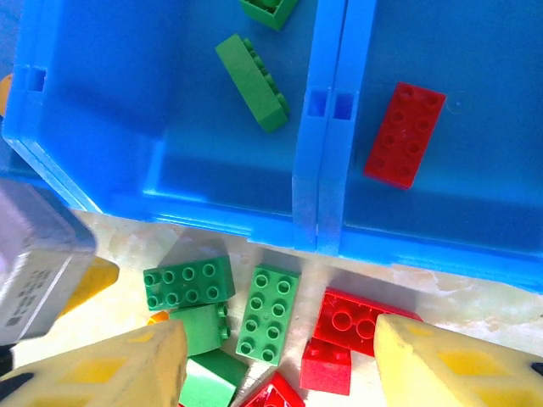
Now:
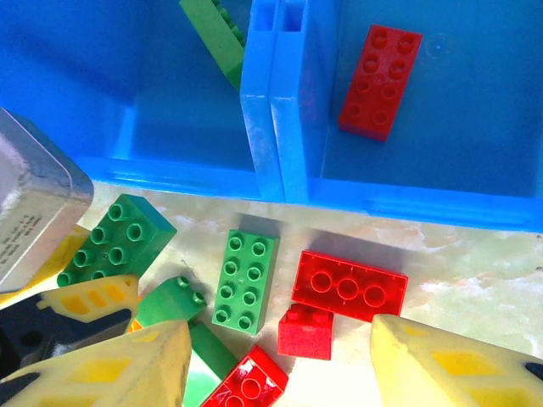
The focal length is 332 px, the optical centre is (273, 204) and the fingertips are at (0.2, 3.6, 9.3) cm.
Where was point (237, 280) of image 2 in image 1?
[262, 314]
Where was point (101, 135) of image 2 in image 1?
[133, 171]
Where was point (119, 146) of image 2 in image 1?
[148, 179]
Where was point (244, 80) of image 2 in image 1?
[298, 161]
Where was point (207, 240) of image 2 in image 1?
[231, 272]
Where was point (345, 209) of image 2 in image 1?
[370, 261]
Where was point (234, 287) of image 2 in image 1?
[259, 321]
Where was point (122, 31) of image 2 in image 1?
[156, 69]
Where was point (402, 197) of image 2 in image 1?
[424, 253]
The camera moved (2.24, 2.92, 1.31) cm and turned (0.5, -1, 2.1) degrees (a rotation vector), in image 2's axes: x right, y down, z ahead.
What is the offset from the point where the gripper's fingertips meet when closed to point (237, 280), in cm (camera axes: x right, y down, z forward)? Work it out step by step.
Match in image 1: (262, 314)
Lens distortion: small
Corrected for the turn = (262, 314) rotated by (-0.5, 1, -2.1) degrees = (272, 317)
Shift in y = 317 - 280 = 37 px
Pixels from centre = 317 - 204 = 113 px
Depth = (focal length * move down - pixels from centre * move ahead) / shift = (332 * 2.92 - 113 * 1.31) / 37 = (969.44 - 148.03) / 37 = 821.41 / 37 = 22.2 cm
Right of the camera = (x - centre x) * depth / focal length = (237 - 273) * 22.2 / 332 = -2.4 cm
Down from the camera = (y - centre y) * depth / focal length = (280 - 204) * 22.2 / 332 = 5.1 cm
Offset = (right, down, depth) - fingertips = (-2.4, 5.1, 22.2) - (0.2, 3.6, 9.3) = (-2.6, 1.5, 12.9) cm
Is that point where the fingertips would close? no
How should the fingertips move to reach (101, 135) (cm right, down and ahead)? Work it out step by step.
Match in image 1: (133, 171)
Lens distortion: small
Corrected for the turn = (133, 171) rotated by (-0.5, 1, -2.1) degrees = (139, 179)
Shift in y = 179 - 135 = 44 px
Pixels from centre = 179 - 204 = -25 px
Depth = (focal length * move down - pixels from centre * move ahead) / shift = (332 * 2.92 - (-25) * 1.31) / 44 = (969.44 - (-32.75)) / 44 = 1002.19 / 44 = 22.8 cm
Right of the camera ~ -12.0 cm
Down from the camera ~ -4.8 cm
Offset = (right, down, depth) - fingertips = (-12.0, -4.8, 22.8) - (0.2, 3.6, 9.3) = (-12.2, -8.4, 13.5) cm
Is that point where the fingertips would close? no
